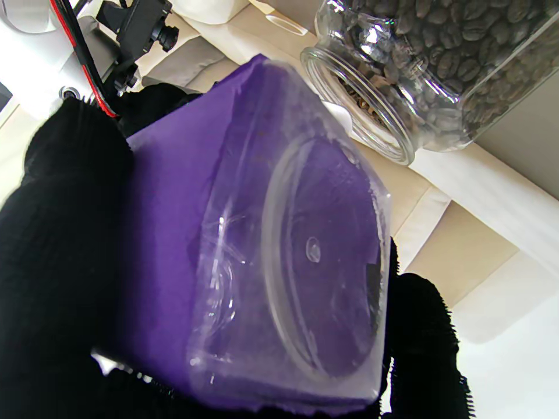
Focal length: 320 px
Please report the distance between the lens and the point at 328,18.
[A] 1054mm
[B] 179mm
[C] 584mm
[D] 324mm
[B]
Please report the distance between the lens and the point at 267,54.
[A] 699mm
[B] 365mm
[A]
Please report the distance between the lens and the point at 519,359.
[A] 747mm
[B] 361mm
[B]
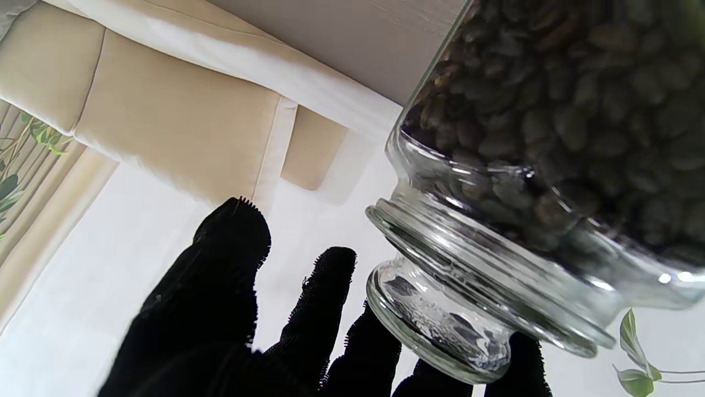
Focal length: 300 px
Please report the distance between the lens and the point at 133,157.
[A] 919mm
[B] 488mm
[B]
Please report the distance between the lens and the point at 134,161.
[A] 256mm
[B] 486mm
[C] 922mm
[B]
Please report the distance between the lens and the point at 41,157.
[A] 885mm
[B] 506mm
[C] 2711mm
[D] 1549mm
[B]
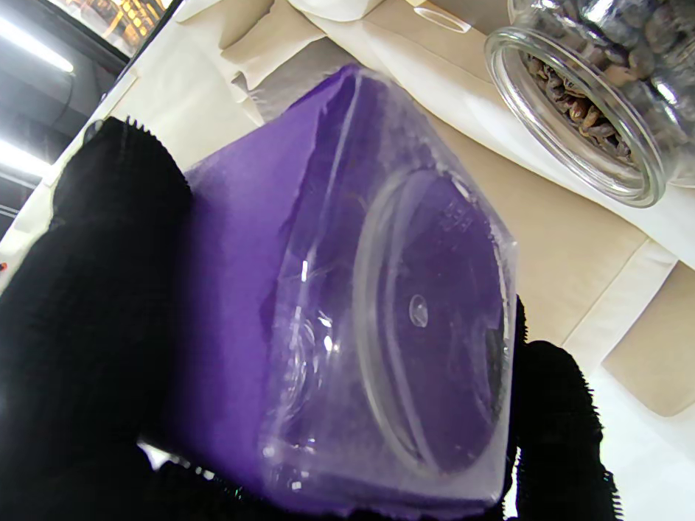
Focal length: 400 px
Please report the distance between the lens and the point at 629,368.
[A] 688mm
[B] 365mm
[B]
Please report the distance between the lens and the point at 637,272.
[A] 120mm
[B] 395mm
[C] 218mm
[B]
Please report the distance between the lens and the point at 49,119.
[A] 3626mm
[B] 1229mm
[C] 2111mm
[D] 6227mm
[A]
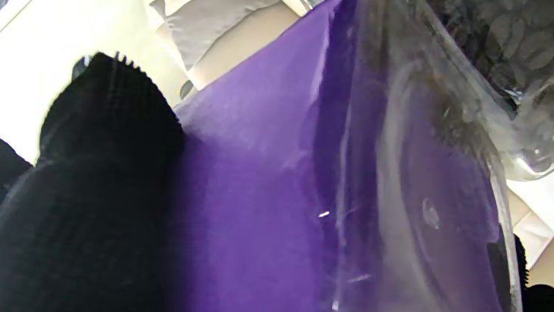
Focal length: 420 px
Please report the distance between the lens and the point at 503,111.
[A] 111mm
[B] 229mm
[A]
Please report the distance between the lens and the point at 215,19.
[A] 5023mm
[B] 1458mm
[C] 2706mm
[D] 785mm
[D]
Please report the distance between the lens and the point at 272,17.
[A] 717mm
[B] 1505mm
[A]
